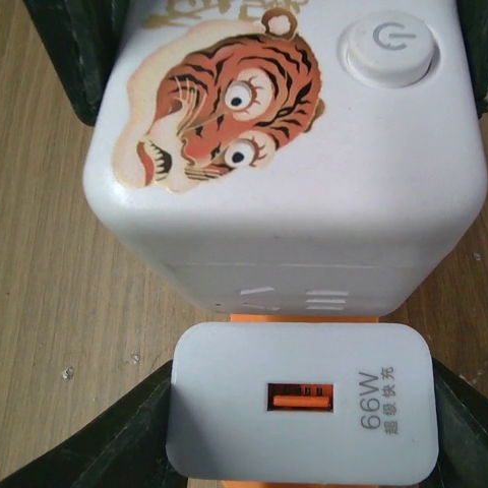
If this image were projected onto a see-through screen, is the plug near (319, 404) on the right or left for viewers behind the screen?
Left.

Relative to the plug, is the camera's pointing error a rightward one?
No.

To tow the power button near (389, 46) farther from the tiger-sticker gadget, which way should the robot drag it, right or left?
Right.

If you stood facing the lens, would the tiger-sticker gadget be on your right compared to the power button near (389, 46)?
Yes.

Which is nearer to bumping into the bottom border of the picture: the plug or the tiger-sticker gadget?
The plug.

